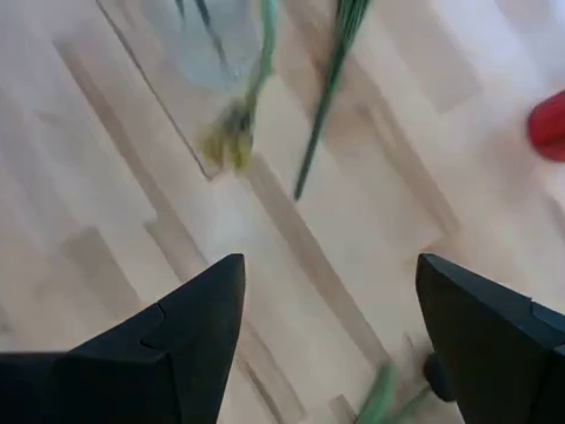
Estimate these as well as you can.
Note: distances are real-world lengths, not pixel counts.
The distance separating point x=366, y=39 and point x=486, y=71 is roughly 9.8 centimetres.
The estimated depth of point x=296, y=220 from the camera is 28.7 centimetres.
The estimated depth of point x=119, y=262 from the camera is 28.8 centimetres.
